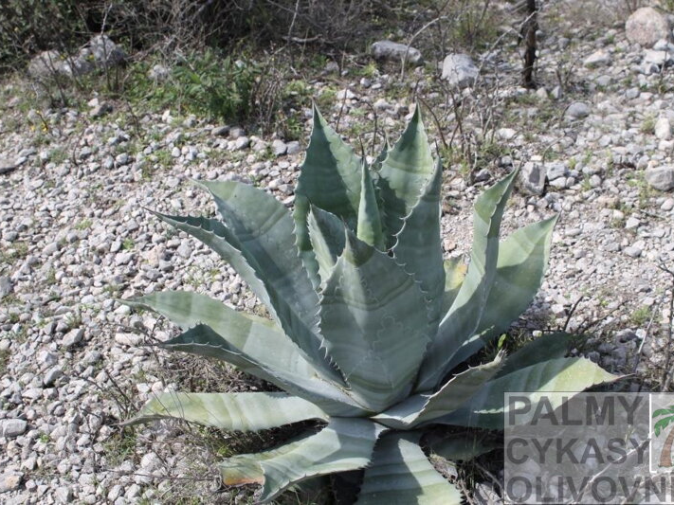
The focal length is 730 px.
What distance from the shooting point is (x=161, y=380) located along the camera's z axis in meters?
2.85

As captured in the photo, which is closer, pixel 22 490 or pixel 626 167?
pixel 22 490

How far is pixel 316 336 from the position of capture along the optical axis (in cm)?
230

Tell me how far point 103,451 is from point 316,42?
3051 mm

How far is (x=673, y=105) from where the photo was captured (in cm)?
386

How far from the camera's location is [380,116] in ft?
13.5

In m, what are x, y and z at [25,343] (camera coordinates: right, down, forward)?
(-1.34, 0.39, 3.16)

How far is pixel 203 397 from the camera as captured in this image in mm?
2427

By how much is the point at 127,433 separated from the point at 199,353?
0.85 m

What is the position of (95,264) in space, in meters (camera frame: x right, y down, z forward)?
(-1.15, 0.06, 3.51)

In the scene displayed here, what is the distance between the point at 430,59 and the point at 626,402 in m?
2.76

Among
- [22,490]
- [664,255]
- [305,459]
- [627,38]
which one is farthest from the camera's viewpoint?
[627,38]

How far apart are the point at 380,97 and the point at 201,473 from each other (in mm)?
2559

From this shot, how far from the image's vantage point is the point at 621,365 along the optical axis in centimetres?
262

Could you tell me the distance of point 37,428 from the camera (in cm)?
281

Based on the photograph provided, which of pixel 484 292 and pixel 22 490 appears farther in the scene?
pixel 22 490

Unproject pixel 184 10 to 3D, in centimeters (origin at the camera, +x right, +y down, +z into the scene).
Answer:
(-92, -146, 442)

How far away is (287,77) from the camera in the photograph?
14.6 ft

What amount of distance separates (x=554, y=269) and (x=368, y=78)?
188 centimetres

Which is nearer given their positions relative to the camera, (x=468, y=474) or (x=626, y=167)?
(x=468, y=474)

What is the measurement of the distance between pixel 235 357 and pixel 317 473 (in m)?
0.39

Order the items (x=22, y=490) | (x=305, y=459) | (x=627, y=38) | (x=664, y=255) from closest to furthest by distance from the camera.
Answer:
(x=305, y=459) → (x=22, y=490) → (x=664, y=255) → (x=627, y=38)

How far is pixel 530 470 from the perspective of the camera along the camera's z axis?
7.46ft
